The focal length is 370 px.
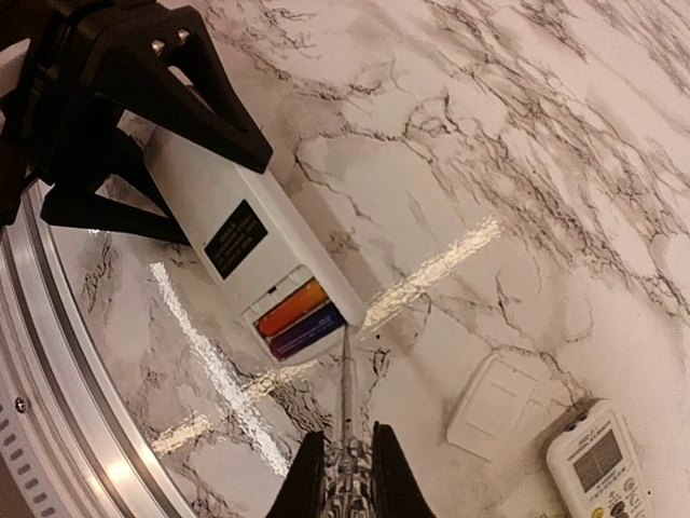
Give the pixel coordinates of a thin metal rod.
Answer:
[345, 378]

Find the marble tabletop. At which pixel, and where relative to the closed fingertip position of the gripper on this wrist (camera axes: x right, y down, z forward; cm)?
(485, 162), offset (8.2, -10.4, 10.0)

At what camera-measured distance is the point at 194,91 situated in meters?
0.137

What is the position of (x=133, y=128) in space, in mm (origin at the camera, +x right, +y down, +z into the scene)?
(-128, -80, 201)

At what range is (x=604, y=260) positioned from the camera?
0.182 m

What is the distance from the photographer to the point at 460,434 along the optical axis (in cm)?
16.3

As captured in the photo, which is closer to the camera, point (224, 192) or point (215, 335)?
point (224, 192)

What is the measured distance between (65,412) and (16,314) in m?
0.073

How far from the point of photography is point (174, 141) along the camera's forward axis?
0.499 ft

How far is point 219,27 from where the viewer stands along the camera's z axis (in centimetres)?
21.7

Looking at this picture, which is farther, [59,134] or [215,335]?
[215,335]

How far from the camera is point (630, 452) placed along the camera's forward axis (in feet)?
0.454

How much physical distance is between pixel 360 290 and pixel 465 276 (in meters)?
0.054

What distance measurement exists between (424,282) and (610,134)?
0.580ft

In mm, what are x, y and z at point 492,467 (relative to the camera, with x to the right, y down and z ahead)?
(81, 110, 161)

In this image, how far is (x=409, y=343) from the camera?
17.5 centimetres

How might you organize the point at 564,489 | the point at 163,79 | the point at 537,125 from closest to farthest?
1. the point at 163,79
2. the point at 564,489
3. the point at 537,125

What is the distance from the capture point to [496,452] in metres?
0.161

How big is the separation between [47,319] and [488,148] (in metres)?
0.282
